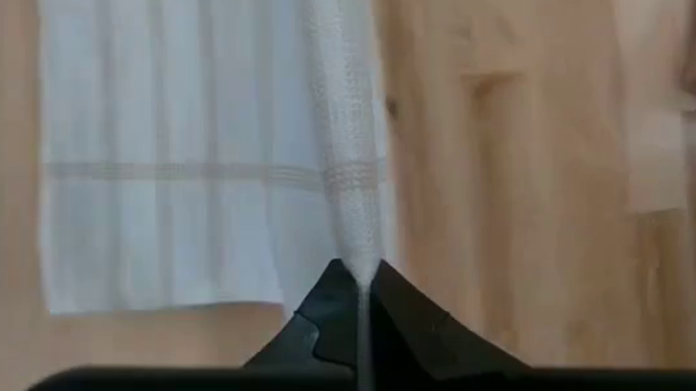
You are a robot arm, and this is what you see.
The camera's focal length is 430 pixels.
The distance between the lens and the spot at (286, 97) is 18 centimetres.
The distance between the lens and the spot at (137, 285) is 17 centimetres.
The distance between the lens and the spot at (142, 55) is 17 centimetres.
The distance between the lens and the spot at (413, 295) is 8 centimetres.
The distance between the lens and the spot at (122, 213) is 17 centimetres.
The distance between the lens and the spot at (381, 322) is 8 centimetres.
